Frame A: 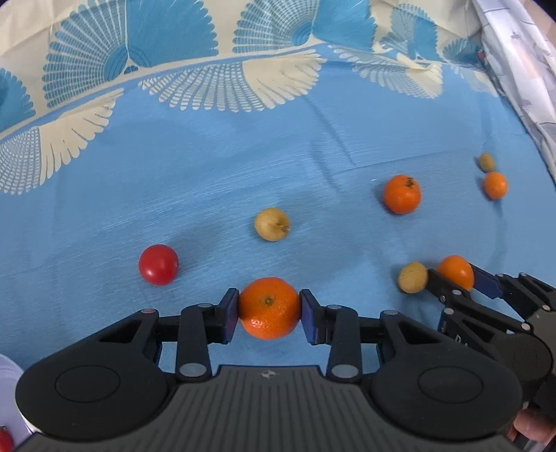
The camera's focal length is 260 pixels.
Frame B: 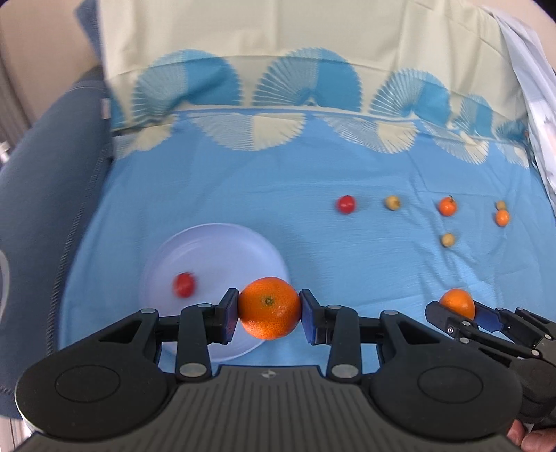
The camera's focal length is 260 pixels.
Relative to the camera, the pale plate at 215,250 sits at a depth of 36.6 cm.
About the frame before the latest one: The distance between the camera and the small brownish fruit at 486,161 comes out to 26.4 cm.
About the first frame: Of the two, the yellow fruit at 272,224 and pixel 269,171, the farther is pixel 269,171.
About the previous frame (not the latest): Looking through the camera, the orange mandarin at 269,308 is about 12.7 cm away.
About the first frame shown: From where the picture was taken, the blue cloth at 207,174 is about 22.7 cm away.
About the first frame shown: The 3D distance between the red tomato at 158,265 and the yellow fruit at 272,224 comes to 8.8 cm.
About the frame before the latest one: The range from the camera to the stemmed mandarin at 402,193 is 21.0 cm.
